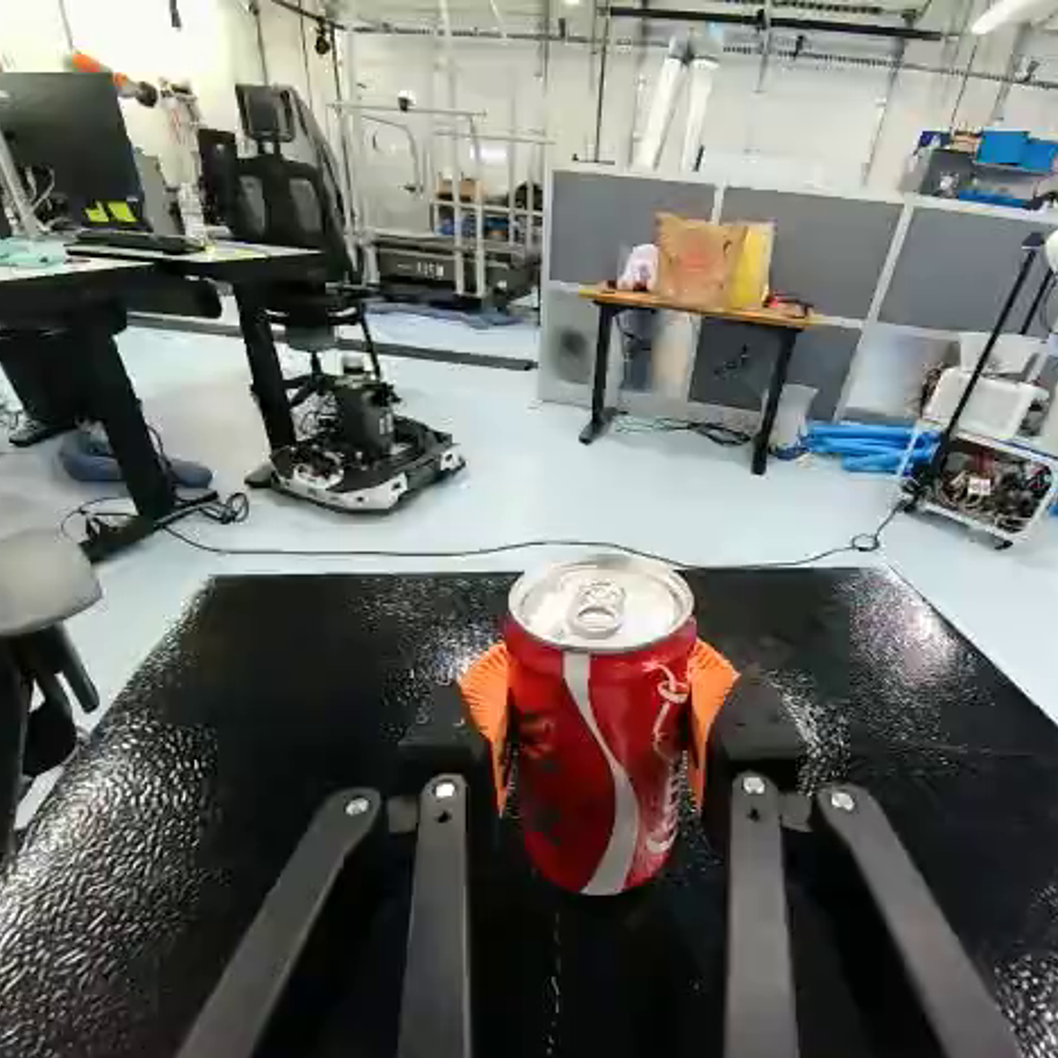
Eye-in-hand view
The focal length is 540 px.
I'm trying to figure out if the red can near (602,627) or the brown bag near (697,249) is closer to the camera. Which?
the red can
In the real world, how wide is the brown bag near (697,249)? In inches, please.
approx. 11.3 in
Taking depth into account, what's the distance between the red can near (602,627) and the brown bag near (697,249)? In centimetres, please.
approx. 227.4 cm
